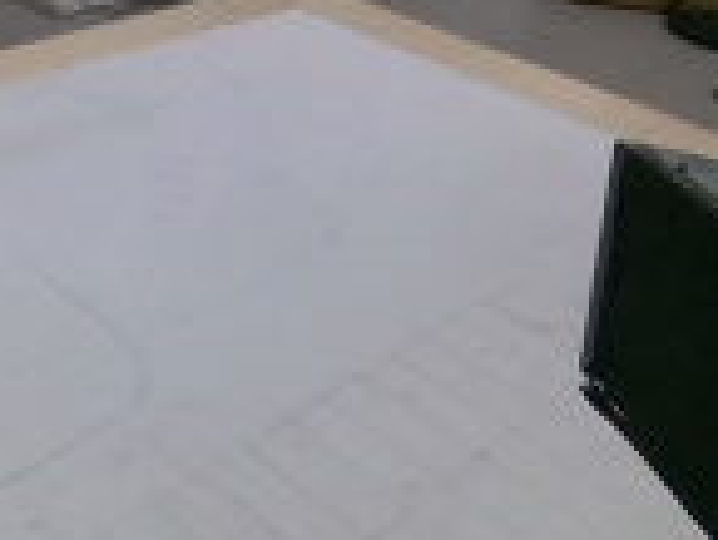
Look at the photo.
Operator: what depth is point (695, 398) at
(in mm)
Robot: around 97 mm
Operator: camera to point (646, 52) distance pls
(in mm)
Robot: around 2637 mm
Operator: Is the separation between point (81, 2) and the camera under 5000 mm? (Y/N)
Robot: Y
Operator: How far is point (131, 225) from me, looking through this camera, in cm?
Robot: around 44 cm
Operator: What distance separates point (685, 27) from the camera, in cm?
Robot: around 280 cm
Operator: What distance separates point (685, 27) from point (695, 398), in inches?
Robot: around 113 in
